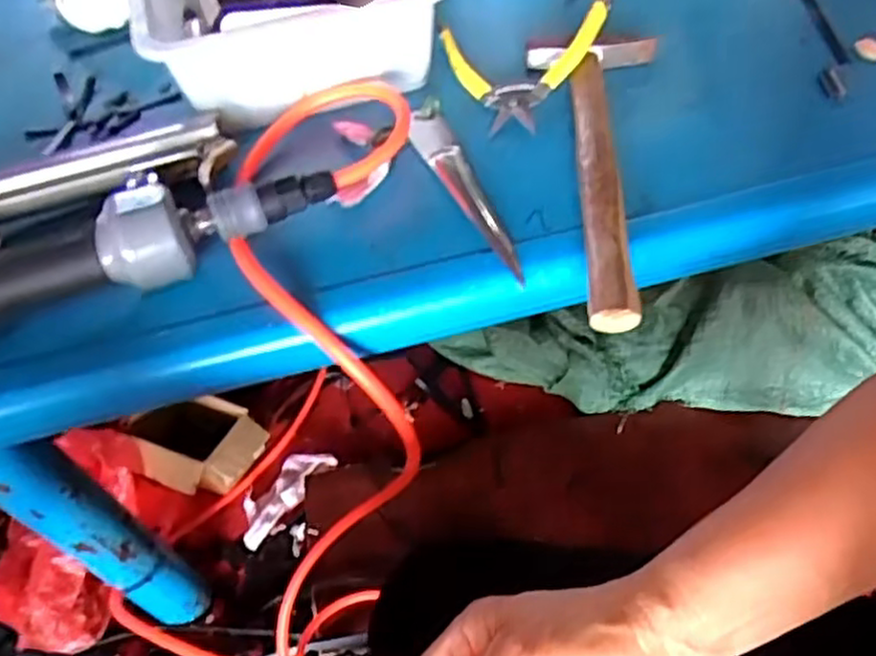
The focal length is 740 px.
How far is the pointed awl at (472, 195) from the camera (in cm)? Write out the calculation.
Edge pixels: (414, 109), (521, 283)
Real size parallel to the image plane ≈ 13.0 cm
Size in the image = √((521 − 414)² + (283 − 109)²) = 204 px
Distance = focal length × real size ÷ size in the image = 740 × 13.0 ÷ 204 = 47.2 cm
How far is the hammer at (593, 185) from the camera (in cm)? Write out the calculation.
Edge pixels: (608, 38), (608, 333)
Real size parallel to the image plane ≈ 18.5 cm
Size in the image = 333 − 38 = 295 px
Distance = focal length × real size ÷ size in the image = 740 × 18.5 ÷ 295 = 46.4 cm
